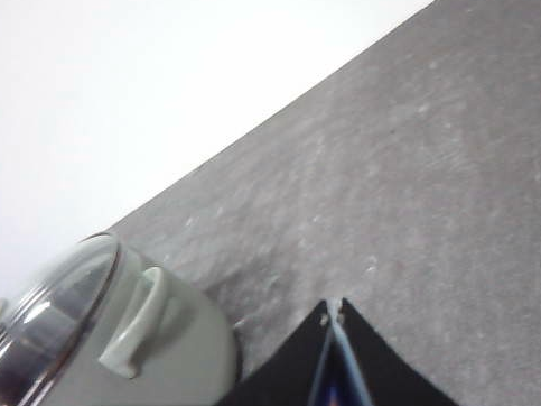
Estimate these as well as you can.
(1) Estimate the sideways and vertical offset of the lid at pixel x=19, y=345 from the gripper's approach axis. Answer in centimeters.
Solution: The in-plane displacement from the gripper axis to the lid at pixel x=19, y=345 amounts to 27.2 centimeters left and 19.3 centimeters down.
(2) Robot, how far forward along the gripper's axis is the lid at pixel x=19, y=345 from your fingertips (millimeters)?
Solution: Around 254 millimeters to go.
